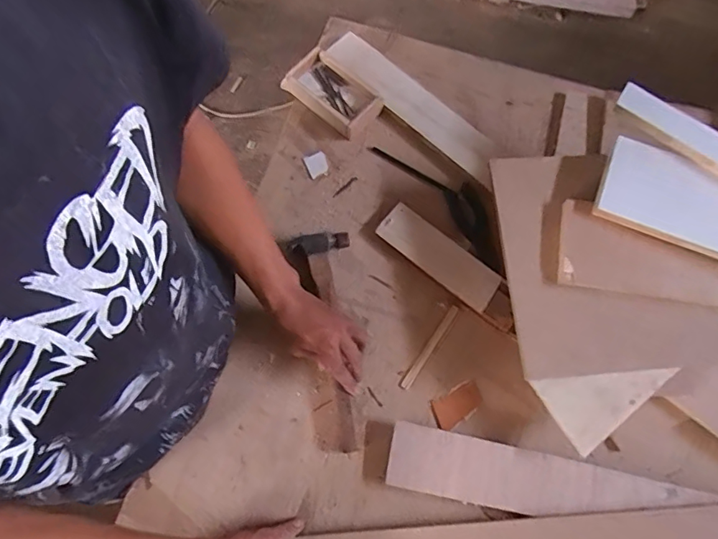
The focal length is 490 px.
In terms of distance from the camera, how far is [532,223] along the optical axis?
668 mm

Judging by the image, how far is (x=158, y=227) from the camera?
14.14 inches

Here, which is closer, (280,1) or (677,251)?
(677,251)

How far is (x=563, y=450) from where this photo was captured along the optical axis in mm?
648

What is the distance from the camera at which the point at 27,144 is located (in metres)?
0.228

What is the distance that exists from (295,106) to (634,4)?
1.404 m

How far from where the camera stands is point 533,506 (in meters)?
0.627

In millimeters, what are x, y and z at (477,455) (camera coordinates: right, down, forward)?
(155, 243, 645)

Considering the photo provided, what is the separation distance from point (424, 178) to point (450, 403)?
1.123 ft

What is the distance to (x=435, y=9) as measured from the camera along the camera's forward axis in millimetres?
1720

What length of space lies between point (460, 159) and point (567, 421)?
409 millimetres

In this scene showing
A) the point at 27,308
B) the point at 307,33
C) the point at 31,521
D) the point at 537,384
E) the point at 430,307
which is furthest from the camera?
the point at 307,33

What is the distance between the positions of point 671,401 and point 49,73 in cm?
75.8

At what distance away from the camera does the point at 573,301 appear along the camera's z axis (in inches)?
25.18

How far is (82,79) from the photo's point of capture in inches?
9.99

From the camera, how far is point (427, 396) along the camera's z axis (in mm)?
682

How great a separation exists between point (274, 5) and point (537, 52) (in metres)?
0.918

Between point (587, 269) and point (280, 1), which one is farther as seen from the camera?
point (280, 1)

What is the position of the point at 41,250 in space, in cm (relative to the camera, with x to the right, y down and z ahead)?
(-17.1, -1.0, 26.5)

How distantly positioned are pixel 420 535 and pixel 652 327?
1.309 ft

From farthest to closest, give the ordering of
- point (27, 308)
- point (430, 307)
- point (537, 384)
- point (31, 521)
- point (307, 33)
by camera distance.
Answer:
point (307, 33)
point (430, 307)
point (537, 384)
point (31, 521)
point (27, 308)

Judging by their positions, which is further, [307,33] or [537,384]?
[307,33]

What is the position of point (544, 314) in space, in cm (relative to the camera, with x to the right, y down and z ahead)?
(24.2, 5.9, 64.2)
